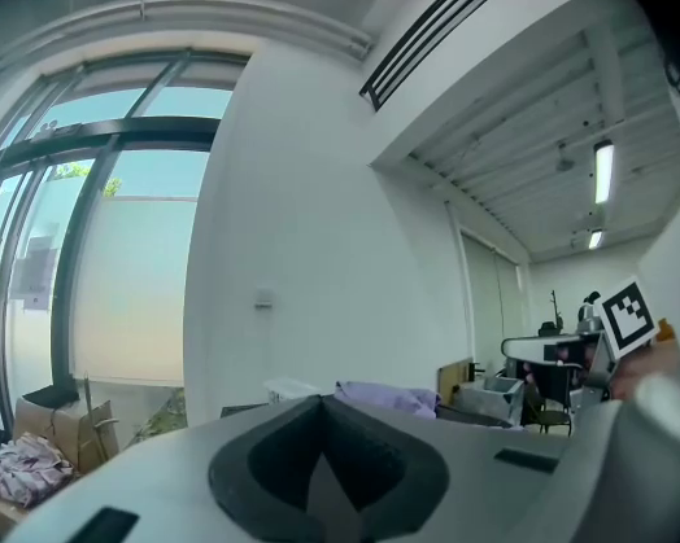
please estimate depth for the point at (462, 220)
a) 8.2 feet
b) 15.7 feet
c) 57.1 feet
d) 29.9 feet
a) 8.2 feet
please estimate depth for the point at (264, 201)
a) 7.0 feet
b) 3.5 feet
c) 1.7 feet
b) 3.5 feet
please estimate depth for the point at (287, 134)
a) 2.1 feet
b) 4.3 feet
c) 8.5 feet
b) 4.3 feet
please estimate depth for the point at (473, 274)
a) 15.4 feet
b) 8.3 feet
b) 8.3 feet
please estimate depth for the point at (201, 307)
a) 5.4 feet
b) 3.7 feet
c) 1.7 feet
d) 2.5 feet
d) 2.5 feet
